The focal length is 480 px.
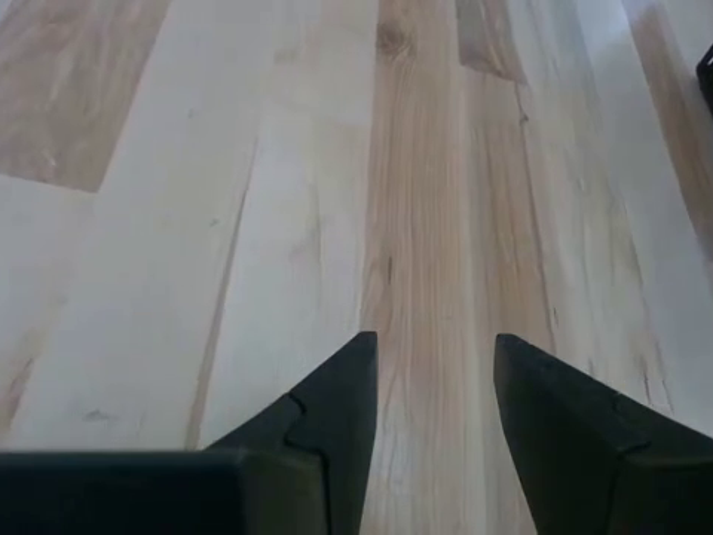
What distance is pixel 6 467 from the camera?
37 millimetres

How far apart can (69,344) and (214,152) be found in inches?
3.09

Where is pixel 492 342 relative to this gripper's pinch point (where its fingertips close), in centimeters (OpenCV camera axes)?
(3.1, 0.9, 6.6)

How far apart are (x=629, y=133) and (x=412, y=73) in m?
0.131

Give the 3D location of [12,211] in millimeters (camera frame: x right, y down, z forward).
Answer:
(-100, -16, 147)

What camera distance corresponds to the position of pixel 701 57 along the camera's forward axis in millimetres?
325

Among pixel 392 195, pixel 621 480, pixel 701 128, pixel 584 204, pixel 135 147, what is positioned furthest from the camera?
pixel 701 128

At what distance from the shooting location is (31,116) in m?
0.162

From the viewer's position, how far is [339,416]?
6.8 cm

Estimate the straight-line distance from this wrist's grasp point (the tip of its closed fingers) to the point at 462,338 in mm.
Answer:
66

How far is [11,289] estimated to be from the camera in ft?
0.453

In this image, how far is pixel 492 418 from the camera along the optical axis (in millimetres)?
161

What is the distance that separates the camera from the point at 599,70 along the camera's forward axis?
10.92 inches

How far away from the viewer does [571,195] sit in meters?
0.222

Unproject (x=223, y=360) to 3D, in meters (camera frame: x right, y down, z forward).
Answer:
(-0.039, 0.027, 0.145)

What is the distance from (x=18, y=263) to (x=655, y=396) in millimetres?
226

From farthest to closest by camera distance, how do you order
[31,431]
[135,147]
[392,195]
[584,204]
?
[584,204] > [392,195] > [135,147] > [31,431]

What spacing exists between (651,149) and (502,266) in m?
0.143

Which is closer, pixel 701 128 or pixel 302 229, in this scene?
pixel 302 229

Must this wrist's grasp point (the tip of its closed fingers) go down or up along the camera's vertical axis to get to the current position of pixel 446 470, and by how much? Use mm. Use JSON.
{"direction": "down", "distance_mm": 45}

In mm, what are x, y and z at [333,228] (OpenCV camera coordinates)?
(-8, -14, 176)

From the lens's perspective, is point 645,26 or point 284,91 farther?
point 645,26

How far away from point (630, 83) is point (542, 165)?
0.116 meters

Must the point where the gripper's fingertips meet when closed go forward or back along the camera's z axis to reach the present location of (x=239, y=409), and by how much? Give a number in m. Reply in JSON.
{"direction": "forward", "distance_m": 0.032}

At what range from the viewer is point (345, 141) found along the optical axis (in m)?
0.195

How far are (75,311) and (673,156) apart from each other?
297mm

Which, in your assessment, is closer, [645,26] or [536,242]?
[536,242]
